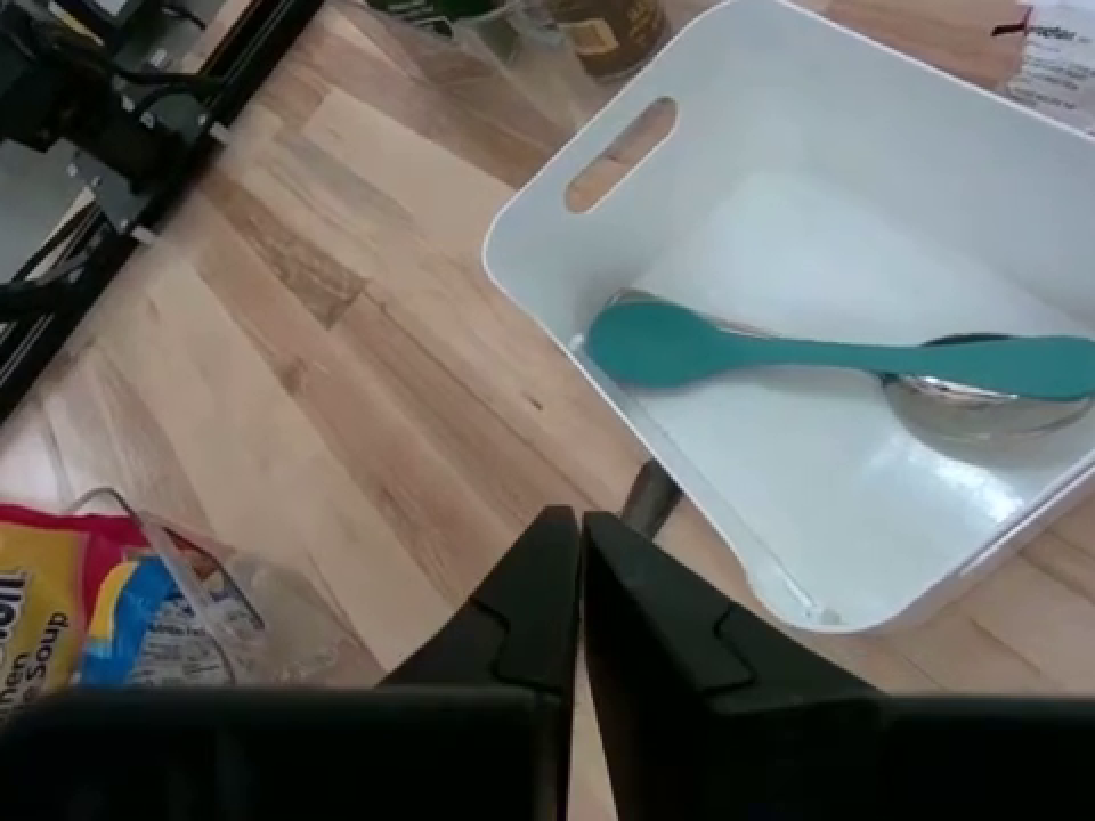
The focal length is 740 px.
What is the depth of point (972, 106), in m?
0.212
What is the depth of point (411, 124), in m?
0.486
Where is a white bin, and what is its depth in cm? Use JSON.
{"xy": [858, 206], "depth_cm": 29.5}
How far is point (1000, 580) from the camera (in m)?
0.228
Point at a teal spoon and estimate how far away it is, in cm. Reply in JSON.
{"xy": [655, 345], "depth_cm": 30.5}
